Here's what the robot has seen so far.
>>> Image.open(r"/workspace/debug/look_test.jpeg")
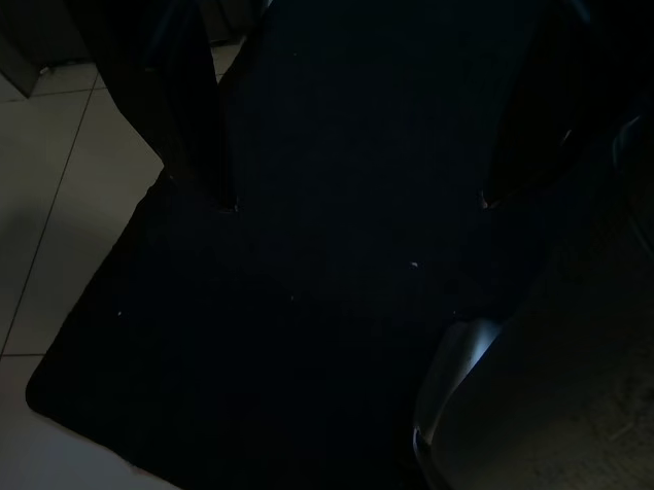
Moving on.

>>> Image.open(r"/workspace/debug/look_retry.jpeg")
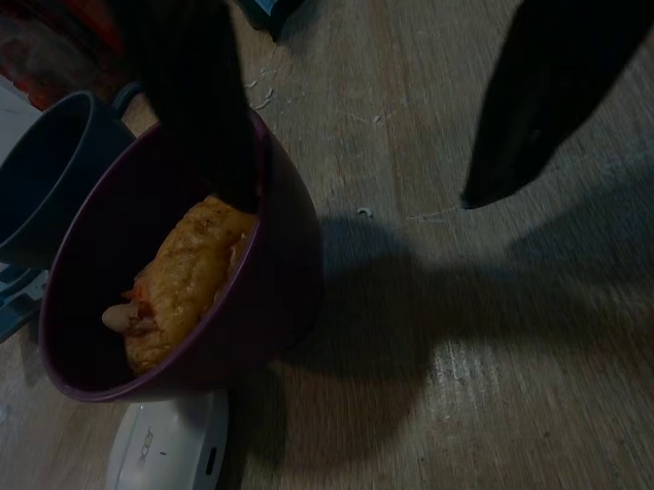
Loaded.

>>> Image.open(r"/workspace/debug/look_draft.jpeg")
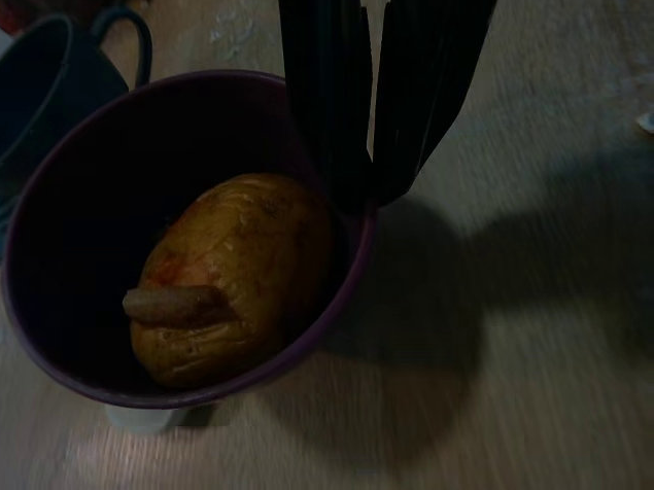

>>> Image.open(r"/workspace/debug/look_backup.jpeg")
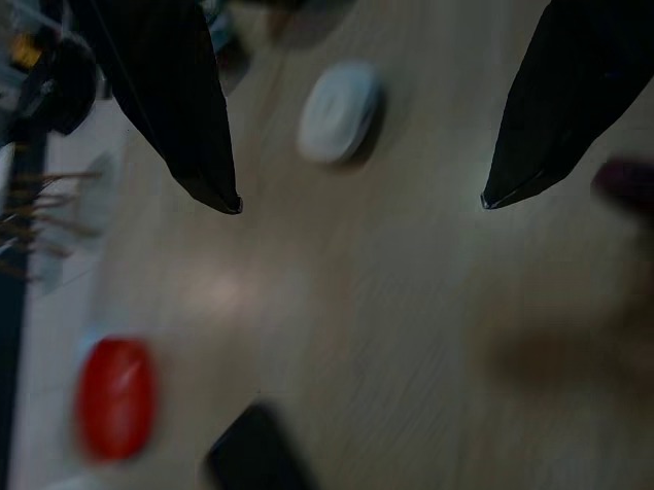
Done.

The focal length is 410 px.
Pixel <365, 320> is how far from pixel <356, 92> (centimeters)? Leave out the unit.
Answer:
12.4
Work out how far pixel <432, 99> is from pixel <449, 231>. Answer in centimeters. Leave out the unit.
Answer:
6.7
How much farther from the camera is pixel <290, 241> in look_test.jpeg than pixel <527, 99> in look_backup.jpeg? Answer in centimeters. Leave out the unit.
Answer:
58.3
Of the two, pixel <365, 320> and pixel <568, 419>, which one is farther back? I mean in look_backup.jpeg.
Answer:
pixel <365, 320>
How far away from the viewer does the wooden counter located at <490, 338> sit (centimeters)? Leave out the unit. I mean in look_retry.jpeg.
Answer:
11.5
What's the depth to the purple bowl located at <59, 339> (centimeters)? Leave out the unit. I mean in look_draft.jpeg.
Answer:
10.3
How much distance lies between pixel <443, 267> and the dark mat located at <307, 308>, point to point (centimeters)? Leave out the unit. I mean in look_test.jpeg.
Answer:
21.7
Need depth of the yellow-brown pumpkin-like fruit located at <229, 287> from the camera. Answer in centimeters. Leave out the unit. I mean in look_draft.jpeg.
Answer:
10.1
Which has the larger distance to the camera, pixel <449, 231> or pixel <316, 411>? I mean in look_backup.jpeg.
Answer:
pixel <316, 411>
